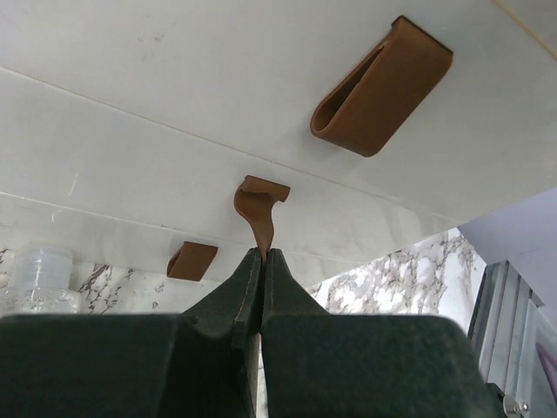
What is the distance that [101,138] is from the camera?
112 mm

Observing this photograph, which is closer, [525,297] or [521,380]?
[521,380]

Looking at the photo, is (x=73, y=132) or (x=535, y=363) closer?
(x=73, y=132)

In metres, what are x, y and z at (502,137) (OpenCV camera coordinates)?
(0.075, -0.026, 0.114)

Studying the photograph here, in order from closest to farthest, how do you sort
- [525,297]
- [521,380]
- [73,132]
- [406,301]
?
[73,132] < [406,301] < [521,380] < [525,297]

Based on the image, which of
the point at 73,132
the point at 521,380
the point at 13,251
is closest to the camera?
the point at 73,132

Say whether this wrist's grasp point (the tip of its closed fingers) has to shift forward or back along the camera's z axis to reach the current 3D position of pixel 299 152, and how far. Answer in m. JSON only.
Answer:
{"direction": "back", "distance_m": 0.030}

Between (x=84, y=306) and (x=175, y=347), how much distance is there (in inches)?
8.13

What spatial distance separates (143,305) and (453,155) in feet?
0.662

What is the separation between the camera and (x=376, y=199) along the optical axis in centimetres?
15.2

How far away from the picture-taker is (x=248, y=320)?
2.97 inches

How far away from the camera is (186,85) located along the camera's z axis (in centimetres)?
9.4

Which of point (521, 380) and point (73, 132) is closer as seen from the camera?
point (73, 132)

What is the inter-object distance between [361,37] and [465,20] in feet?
0.076

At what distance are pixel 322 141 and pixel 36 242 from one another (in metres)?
0.169

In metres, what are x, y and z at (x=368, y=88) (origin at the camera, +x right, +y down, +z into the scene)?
(0.022, -0.031, 0.086)

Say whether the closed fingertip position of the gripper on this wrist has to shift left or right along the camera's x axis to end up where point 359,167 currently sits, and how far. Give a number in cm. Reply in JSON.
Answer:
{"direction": "right", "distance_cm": 3.6}

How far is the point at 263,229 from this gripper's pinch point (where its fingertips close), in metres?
0.015

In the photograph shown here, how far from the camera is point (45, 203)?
14.8 centimetres

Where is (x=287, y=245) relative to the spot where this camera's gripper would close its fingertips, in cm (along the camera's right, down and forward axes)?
(1.0, 0.0, 4.8)

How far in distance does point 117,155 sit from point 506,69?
0.123 meters

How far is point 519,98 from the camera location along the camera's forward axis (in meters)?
0.098

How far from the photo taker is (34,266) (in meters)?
0.177

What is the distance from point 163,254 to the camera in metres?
0.205

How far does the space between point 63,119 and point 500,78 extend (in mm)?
127

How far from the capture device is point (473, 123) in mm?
107

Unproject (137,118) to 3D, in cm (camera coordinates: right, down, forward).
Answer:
(-4.4, -2.9, 10.4)
